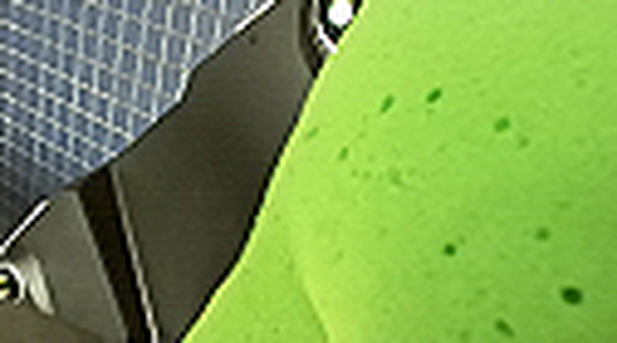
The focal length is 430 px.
depth offset the surface at (164, 198) relative to the surface at (266, 139) ... 0.131 metres.
line length the surface at (178, 306) to the surface at (144, 320) ... 0.049 metres.
the surface at (2, 198) distance from lens ... 1.073 metres.
the surface at (178, 7) depth estimate ... 0.702 metres.
measured depth of the surface at (178, 306) ... 0.443 metres.
distance from the surface at (164, 198) to the surface at (266, 139) ... 0.186 metres.
measured depth of the surface at (144, 320) ... 0.460 metres.
depth of the surface at (105, 262) ... 0.462 metres.
